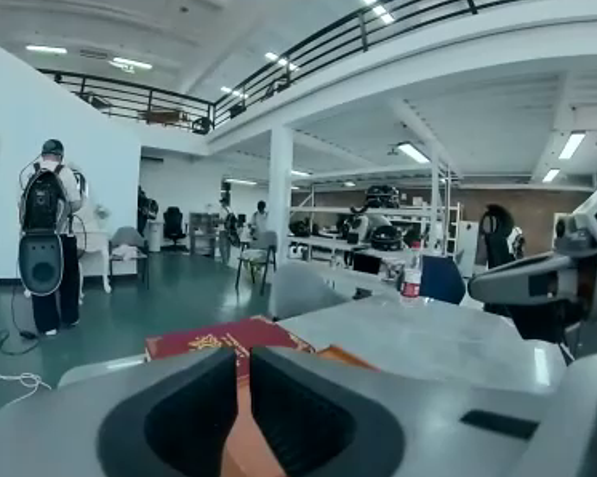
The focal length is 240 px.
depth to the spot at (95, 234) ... 2.14 metres
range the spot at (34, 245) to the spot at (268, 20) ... 4.97 metres
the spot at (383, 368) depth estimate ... 0.47 metres
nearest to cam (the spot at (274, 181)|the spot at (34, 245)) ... the spot at (34, 245)
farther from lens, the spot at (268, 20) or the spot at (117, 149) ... the spot at (268, 20)
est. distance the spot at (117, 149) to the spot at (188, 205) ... 2.82 metres
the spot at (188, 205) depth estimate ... 5.27 metres
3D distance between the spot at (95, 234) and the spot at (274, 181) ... 2.49 metres
